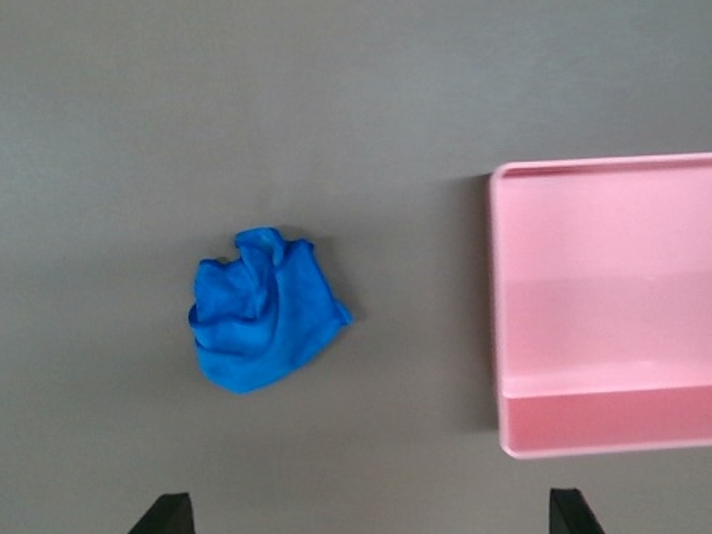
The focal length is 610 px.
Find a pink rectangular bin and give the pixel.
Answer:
(499,310)

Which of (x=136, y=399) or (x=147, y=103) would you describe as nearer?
(x=147, y=103)

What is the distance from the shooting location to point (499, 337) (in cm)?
48.7

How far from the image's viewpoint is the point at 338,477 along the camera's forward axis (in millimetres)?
611

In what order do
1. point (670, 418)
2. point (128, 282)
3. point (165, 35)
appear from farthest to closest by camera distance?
point (128, 282), point (165, 35), point (670, 418)

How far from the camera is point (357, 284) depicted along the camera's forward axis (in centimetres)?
57.2

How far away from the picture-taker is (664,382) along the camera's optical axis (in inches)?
22.06

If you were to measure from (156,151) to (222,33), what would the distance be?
0.120m

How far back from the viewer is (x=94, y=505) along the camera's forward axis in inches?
25.13

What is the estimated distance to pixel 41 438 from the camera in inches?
24.72

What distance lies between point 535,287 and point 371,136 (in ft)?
0.674

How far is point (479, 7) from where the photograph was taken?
515 mm

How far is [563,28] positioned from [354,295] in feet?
0.990

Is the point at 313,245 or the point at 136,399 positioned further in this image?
the point at 136,399

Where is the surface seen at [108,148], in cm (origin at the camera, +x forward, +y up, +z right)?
(56.7, 10.7, -22.2)

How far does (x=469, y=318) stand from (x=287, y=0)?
326 millimetres

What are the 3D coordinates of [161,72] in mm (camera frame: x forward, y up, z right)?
(549, 171, -170)

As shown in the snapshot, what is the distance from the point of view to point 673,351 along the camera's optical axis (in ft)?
1.815
